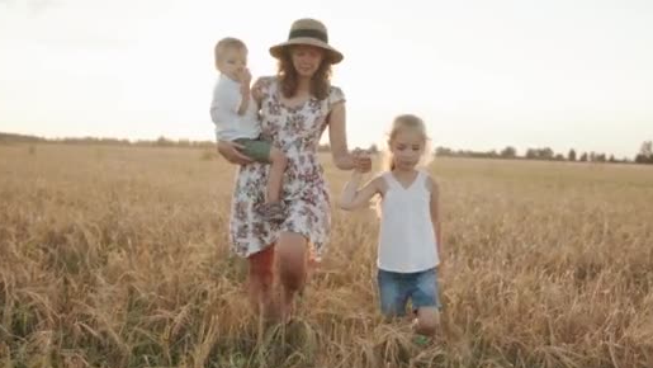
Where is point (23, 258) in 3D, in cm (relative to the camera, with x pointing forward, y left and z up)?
(431, 219, -54)

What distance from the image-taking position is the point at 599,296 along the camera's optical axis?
4318 mm

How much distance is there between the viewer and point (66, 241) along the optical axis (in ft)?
18.0

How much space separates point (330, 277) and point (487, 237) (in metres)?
2.62

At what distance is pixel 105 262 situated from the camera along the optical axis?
500cm

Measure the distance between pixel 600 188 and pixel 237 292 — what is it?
18452 mm

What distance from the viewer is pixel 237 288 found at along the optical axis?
3.87m

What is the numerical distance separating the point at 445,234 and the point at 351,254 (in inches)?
70.1

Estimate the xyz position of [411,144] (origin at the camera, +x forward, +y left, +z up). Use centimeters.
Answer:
(342, -49, 23)

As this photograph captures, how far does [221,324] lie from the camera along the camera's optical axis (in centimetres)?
342

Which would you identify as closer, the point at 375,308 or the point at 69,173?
the point at 375,308

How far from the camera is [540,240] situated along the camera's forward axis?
21.7 ft

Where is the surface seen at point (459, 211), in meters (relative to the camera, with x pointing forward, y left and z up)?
(9.54, -2.14, -0.44)

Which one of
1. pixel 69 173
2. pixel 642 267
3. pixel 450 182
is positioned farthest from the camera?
pixel 450 182

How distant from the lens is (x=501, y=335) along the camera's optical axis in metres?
3.37

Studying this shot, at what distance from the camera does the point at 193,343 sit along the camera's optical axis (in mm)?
3121

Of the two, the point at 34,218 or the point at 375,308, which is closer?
the point at 375,308

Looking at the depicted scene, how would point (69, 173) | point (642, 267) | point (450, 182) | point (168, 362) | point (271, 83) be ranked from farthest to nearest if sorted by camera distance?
1. point (450, 182)
2. point (69, 173)
3. point (642, 267)
4. point (271, 83)
5. point (168, 362)

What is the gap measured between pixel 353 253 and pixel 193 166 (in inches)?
647

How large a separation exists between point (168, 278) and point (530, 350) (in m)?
2.31

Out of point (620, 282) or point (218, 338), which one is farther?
point (620, 282)

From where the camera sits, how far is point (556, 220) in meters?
9.23

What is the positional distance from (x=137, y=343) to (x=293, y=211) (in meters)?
1.16
